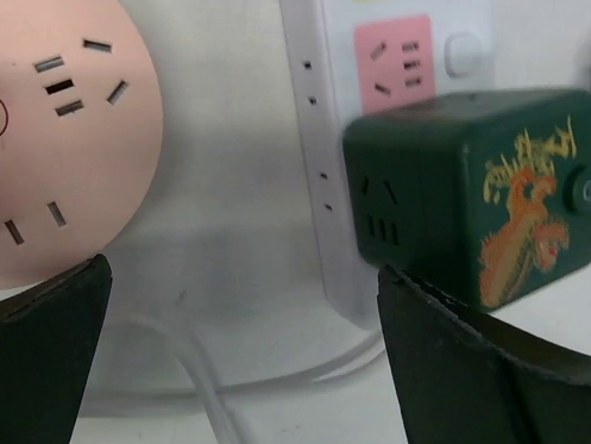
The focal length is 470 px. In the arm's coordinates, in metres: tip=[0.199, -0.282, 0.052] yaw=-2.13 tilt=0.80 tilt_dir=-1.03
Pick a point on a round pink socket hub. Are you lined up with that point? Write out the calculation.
Round pink socket hub: at (20, 79)
Spot straight below the gripper: (203, 242)
Error right in the image ≈ -0.059 m
Error up in the image ≈ 0.057 m
Image right, in the arm's axes = (cos(yaw), sin(yaw)) = (cos(-2.13), sin(-2.13)) = (-0.531, -0.848)
Image up, in the arm's axes = (-sin(yaw), cos(yaw)) = (0.848, -0.531)
Move = error right × image right + error up × image up = -0.059 × (-0.531, -0.848) + 0.057 × (0.848, -0.531) = (0.080, 0.020) m
Goal = tip + move = (0.199, -0.282) + (0.080, 0.020) = (0.279, -0.262) m
Length of the move = √(0.080² + 0.020²) = 0.082 m
Lined up (within 0.02 m)? 0.082 ≥ 0.02, so no
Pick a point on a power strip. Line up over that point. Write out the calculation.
Power strip: at (385, 5)
Spot straight below the gripper: (203, 242)
Error right in the image ≈ 0.057 m
Error up in the image ≈ 0.088 m
Image right, in the arm's axes = (cos(yaw), sin(yaw)) = (cos(-2.13), sin(-2.13)) = (-0.531, -0.848)
Image up, in the arm's axes = (-sin(yaw), cos(yaw)) = (0.848, -0.531)
Move = error right × image right + error up × image up = 0.057 × (-0.531, -0.848) + 0.088 × (0.848, -0.531) = (0.044, -0.095) m
Goal = tip + move = (0.199, -0.282) + (0.044, -0.095) = (0.243, -0.377) m
Length of the move = √(0.044² + (-0.095)²) = 0.105 m
Already lined up (within 0.02 m)? 0.105 ≥ 0.02, so no
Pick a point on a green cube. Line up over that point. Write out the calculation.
Green cube: at (475, 186)
Spot straight below the gripper: (203, 242)
Error right in the image ≈ 0.044 m
Error up in the image ≈ 0.031 m
Image right, in the arm's axes = (cos(yaw), sin(yaw)) = (cos(-2.13), sin(-2.13)) = (-0.531, -0.848)
Image up, in the arm's axes = (-sin(yaw), cos(yaw)) = (0.848, -0.531)
Move = error right × image right + error up × image up = 0.044 × (-0.531, -0.848) + 0.031 × (0.848, -0.531) = (0.003, -0.054) m
Goal = tip + move = (0.199, -0.282) + (0.003, -0.054) = (0.202, -0.336) m
Length of the move = √(0.003² + (-0.054)²) = 0.054 m
Already lined up (within 0.02 m)? 0.054 ≥ 0.02, so no
